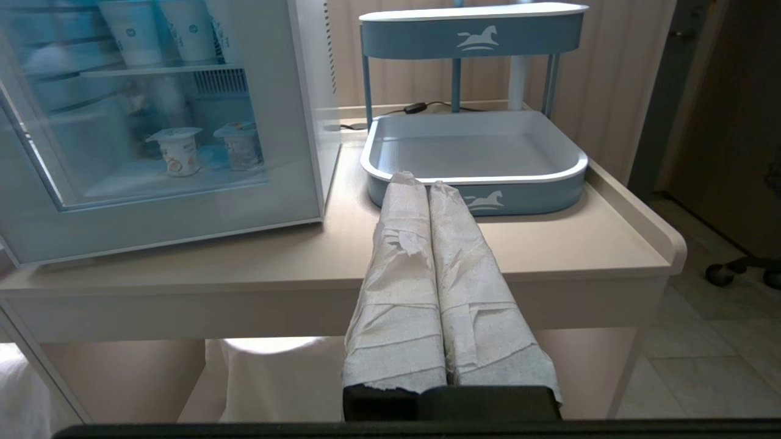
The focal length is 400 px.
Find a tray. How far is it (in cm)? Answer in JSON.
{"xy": [500, 154], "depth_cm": 75.2}
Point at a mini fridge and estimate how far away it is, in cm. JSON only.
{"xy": [169, 113], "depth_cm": 64.3}
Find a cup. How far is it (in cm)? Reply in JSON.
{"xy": [136, 46], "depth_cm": 59.7}
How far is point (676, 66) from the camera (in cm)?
196.2
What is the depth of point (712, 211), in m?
2.078
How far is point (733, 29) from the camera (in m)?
1.904
